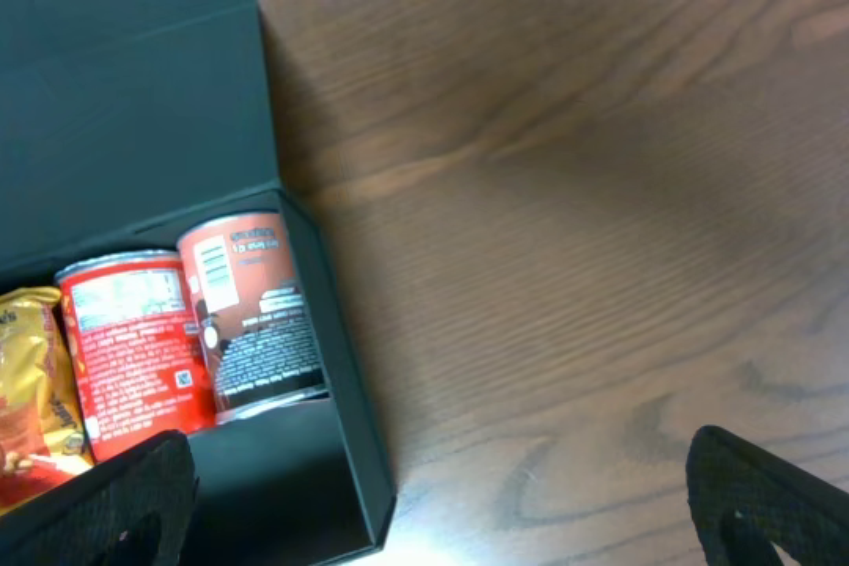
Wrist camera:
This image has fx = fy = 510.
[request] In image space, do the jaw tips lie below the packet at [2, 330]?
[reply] yes
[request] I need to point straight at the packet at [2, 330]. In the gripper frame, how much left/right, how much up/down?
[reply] left: 21.3 cm / down: 5.5 cm
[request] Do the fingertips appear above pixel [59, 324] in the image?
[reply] no
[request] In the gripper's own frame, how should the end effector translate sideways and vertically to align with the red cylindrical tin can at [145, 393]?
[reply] left: 14.4 cm / down: 8.6 cm
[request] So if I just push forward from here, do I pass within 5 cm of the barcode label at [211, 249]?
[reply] no
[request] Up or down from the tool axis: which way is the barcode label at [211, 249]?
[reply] down
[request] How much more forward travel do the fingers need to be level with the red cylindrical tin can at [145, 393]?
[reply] approximately 13.4 cm
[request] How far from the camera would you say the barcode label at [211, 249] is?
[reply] approximately 26.1 cm
